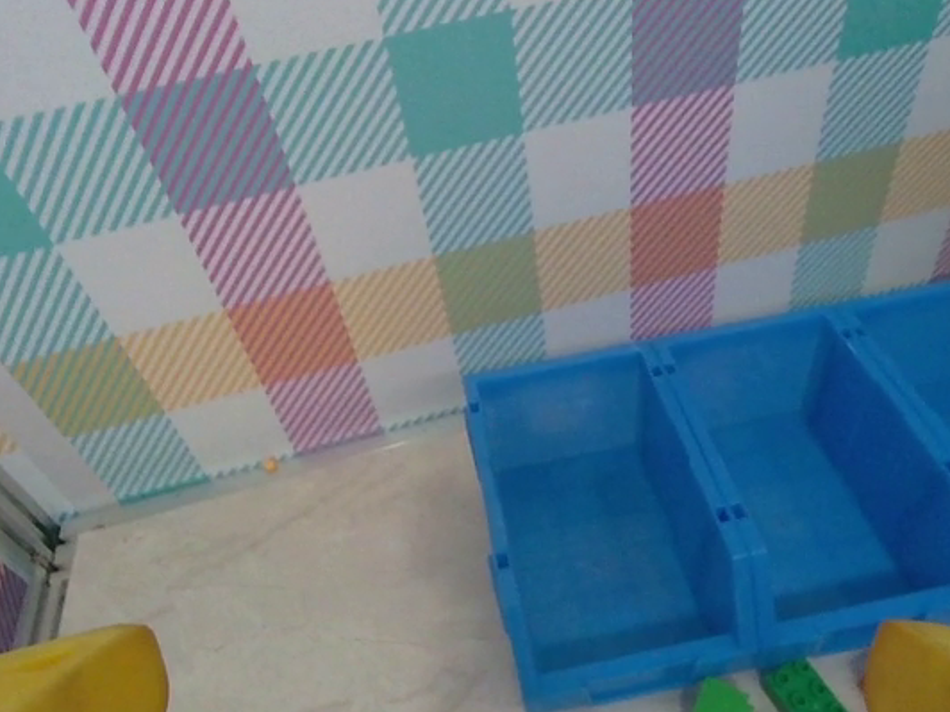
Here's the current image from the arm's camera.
The gripper's vertical error to the green brick located at (x=722, y=707), expressed in its own frame, is 298 millimetres down.
In the wrist camera view, aligning the jaws with the green lego located at (x=797, y=689) takes a move of 189 millimetres right and 299 millimetres down.
I need to move sideways to line up with the green brick located at (x=722, y=707), and the move is 135 millimetres right.
The approach depth from the fingertips to the green lego located at (x=797, y=689) is about 256 millimetres.
